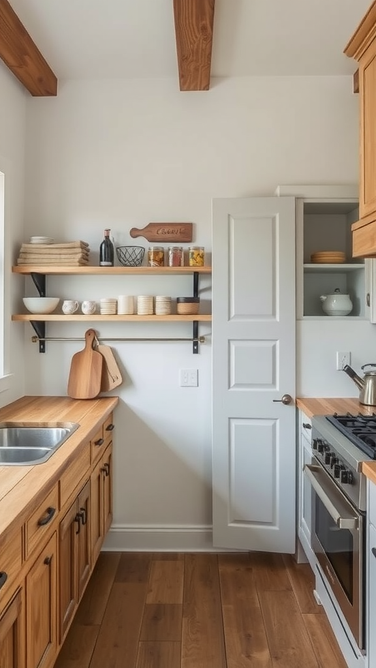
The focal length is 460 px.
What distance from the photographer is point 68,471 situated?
5.69 feet

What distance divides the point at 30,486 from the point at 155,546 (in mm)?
1605

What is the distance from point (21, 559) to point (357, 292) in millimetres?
2147

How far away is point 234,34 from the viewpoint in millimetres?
2283

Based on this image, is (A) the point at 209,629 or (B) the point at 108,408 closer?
(A) the point at 209,629

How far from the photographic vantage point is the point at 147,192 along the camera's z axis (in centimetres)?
271

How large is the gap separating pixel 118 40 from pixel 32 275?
1.31 metres

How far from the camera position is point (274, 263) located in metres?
2.49

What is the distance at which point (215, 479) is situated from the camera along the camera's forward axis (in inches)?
100

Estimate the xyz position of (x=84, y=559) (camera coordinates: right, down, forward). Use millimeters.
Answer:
(-463, 1009, 2047)

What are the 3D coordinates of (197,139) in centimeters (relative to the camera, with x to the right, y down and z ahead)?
(6, -115, 271)

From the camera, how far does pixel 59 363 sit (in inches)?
108

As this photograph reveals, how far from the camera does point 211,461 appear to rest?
8.94ft

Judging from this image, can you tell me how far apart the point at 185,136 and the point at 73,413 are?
172cm

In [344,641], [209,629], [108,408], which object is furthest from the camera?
[108,408]

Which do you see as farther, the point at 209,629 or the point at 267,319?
the point at 267,319

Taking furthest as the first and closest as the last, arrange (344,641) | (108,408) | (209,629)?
(108,408) → (209,629) → (344,641)

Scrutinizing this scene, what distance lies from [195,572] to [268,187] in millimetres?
2225

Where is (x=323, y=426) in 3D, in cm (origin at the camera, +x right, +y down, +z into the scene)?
(59, 40, 198)

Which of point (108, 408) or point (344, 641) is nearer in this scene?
point (344, 641)

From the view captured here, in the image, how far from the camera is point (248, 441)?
8.30 feet

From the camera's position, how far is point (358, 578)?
155 cm

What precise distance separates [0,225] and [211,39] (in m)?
1.42
